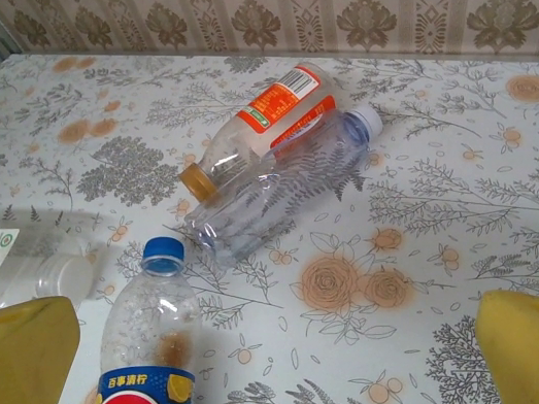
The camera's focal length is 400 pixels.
finger-to-blue-capped bottle at pixel (153, 324) gap ... 20 cm
